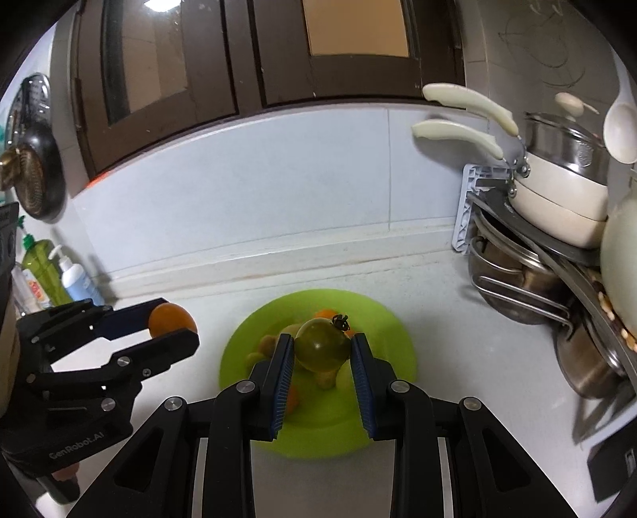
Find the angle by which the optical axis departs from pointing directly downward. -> 55°
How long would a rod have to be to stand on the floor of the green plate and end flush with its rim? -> 0.6 inches
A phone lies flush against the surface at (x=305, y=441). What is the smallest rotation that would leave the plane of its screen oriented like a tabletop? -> 15°
